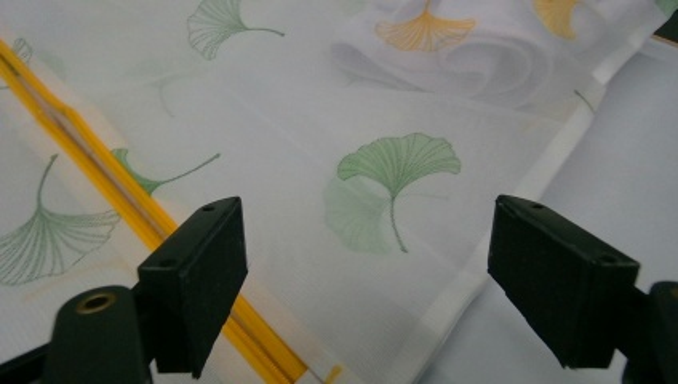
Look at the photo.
- Would you say point (x=598, y=114) or point (x=557, y=127) is farther from the camera? Use a full sentence.
- Of point (x=598, y=114) and point (x=557, y=127), the more remote from the camera is point (x=598, y=114).
- is point (x=258, y=63) closer than 90 mm to the camera
- no
- Roughly how far is point (x=307, y=216) from point (x=520, y=356) in the actual scene in millimetres? Roughly is fine. Use a full sentence.
- The real-world distance between point (x=307, y=216) and point (x=520, y=356) is approximately 100 mm.
- Point (x=120, y=188) — depth in millimetres? Roughly is fine. Use a full sentence.
- The estimated depth of point (x=120, y=188) from the camera is 156 mm.
- depth from camera for point (x=307, y=216)
(Unit: millimetres) Roughly is fine. Use a full sentence.
- In this image, the depth of point (x=307, y=216) is roughly 156 mm.
- Depth of point (x=88, y=196) from the viewer in millimetres? Roughly is fine. Use a full sentence.
- The camera's distance to point (x=88, y=196) comes out to 152 mm.
- How far is point (x=520, y=356) from me, looking through this camera in millimetres? Roughly is fine. Use a full sentence.
- From where the picture was taken, point (x=520, y=356) is about 131 mm away.
- Distance between point (x=88, y=196) and point (x=120, y=188) please
(Unit: millimetres) Roughly is fine. Use a full sentence.
- The distance separating point (x=88, y=196) and point (x=120, y=188) is roughly 13 mm.
